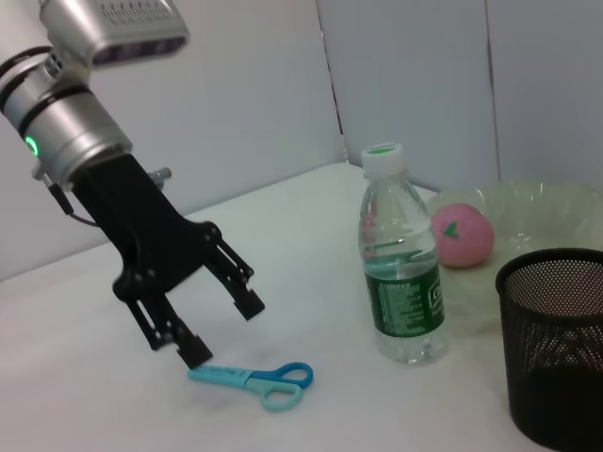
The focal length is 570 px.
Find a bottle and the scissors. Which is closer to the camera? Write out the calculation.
Bottle: at (397, 240), depth: about 42.8 cm
Scissors: at (262, 381), depth: about 47.4 cm
Depths: 42.8 < 47.4
Answer: bottle
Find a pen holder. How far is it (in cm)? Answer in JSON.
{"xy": [549, 289], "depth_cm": 39.4}
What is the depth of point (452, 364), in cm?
45.9
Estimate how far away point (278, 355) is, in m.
0.520
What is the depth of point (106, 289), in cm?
72.8
